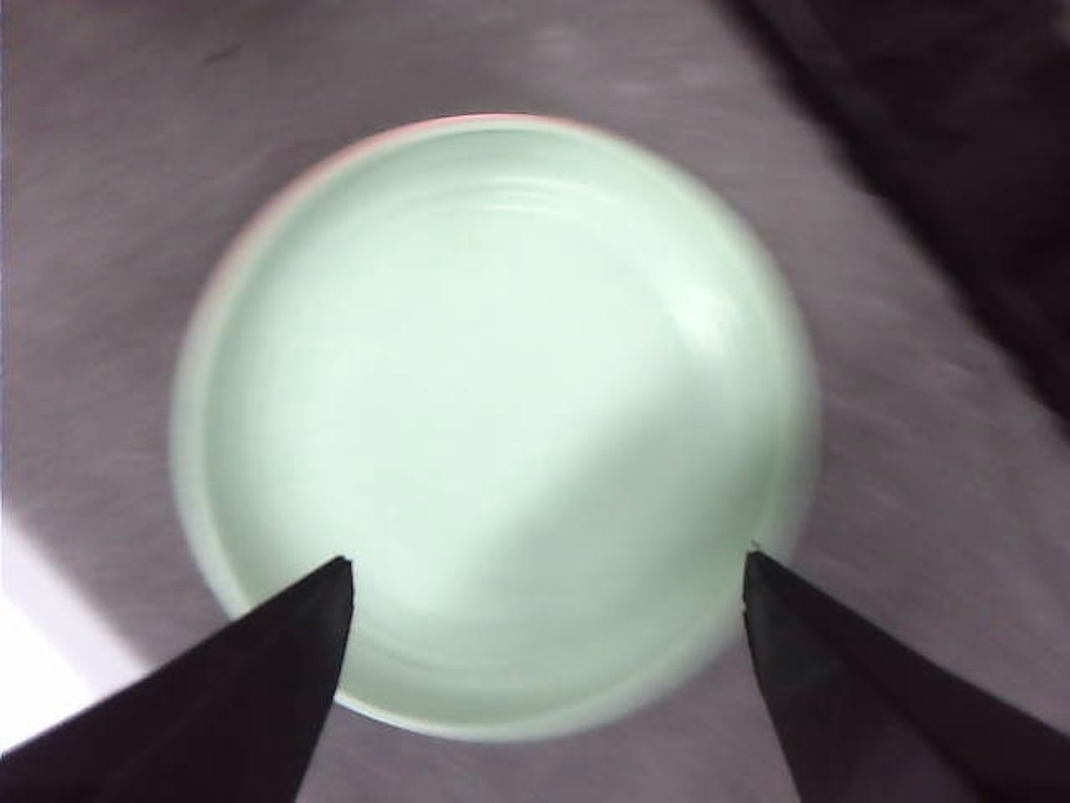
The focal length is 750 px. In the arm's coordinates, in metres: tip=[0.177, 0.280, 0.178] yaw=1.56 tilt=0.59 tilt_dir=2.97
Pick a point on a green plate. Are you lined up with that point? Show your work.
Green plate: at (495, 367)
Where the gripper would land: (501, 568)
Error right in the image ≈ -0.005 m
Error up in the image ≈ 0.073 m
Image right, in the arm's axes = (cos(yaw), sin(yaw)) = (cos(1.56), sin(1.56)) = (0.011, 1.000)
Image up, in the arm's axes = (-sin(yaw), cos(yaw)) = (-1.000, 0.011)
Move = error right · image right + error up · image up = -0.005 · (0.011, 1.000) + 0.073 · (-1.000, 0.011) = (-0.073, -0.004) m
New position = tip + move = (0.177, 0.280) + (-0.073, -0.004) = (0.104, 0.276) m
Length of the move = √((-0.073)² + (-0.004)²) = 0.073 m
Lined up (within 0.02 m)? 0.073 ≥ 0.02, so no
